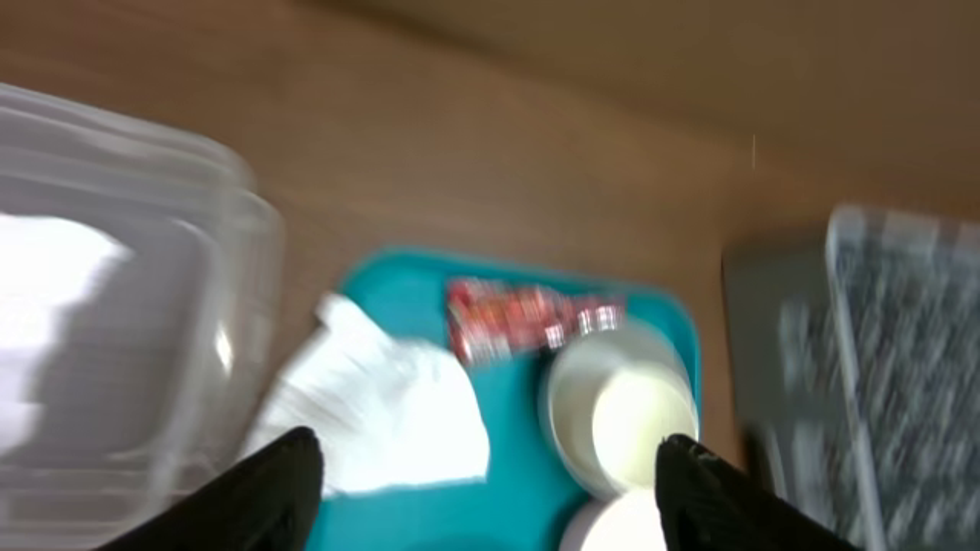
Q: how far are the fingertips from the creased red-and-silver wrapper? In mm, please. 278 mm
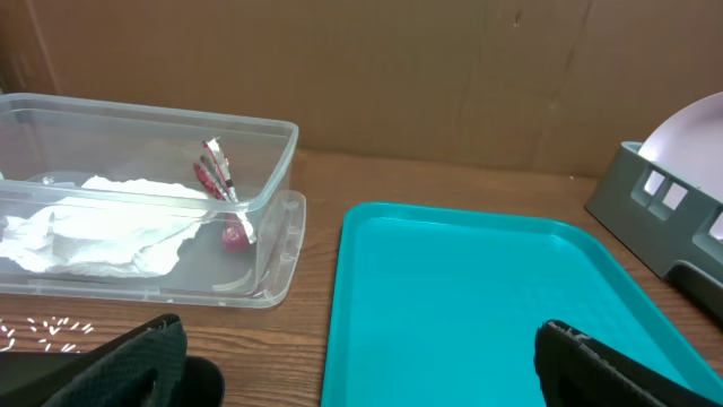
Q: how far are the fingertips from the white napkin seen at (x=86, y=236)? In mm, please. 288 mm
